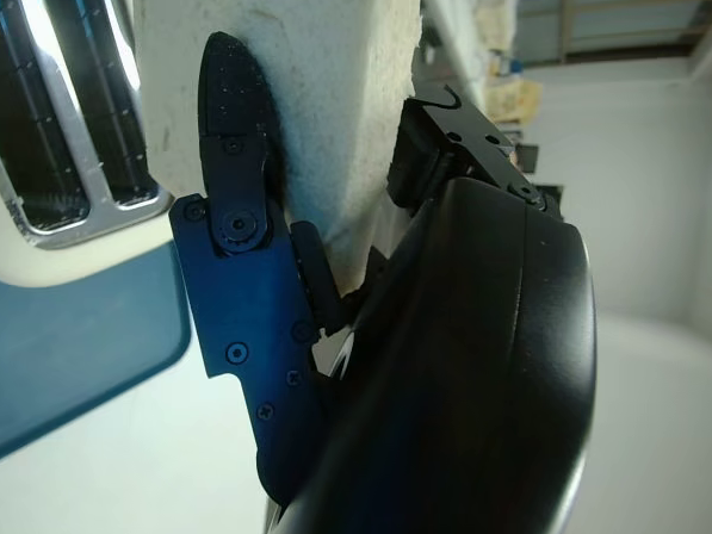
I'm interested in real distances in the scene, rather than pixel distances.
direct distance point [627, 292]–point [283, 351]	452.1 centimeters
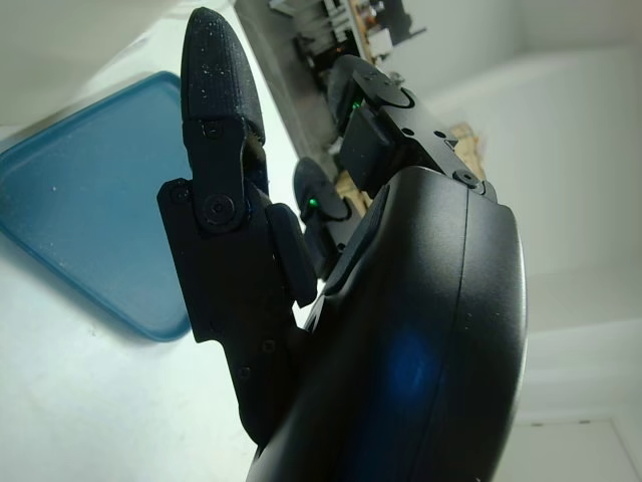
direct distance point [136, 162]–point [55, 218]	8.0 centimeters
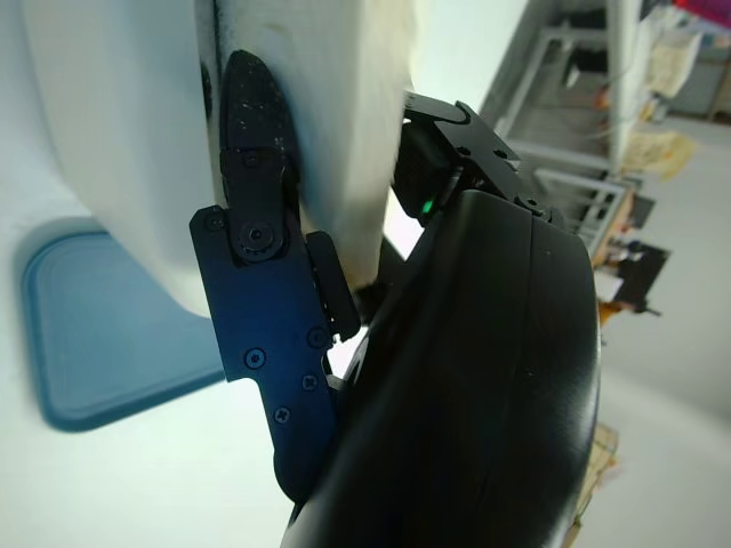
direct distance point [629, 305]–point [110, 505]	369.7 centimeters
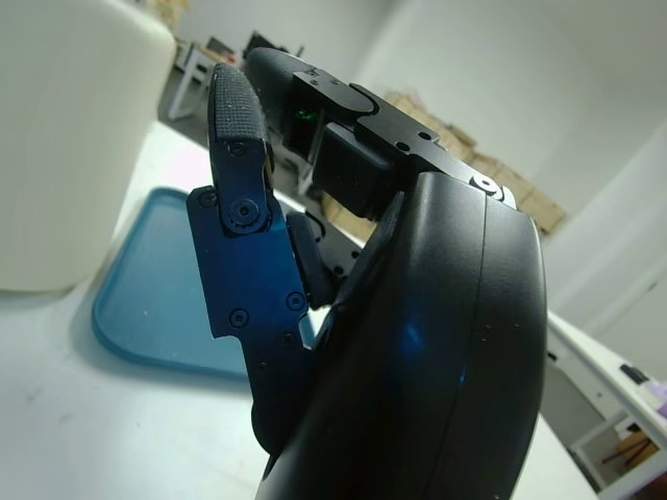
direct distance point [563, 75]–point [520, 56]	46.4 centimeters
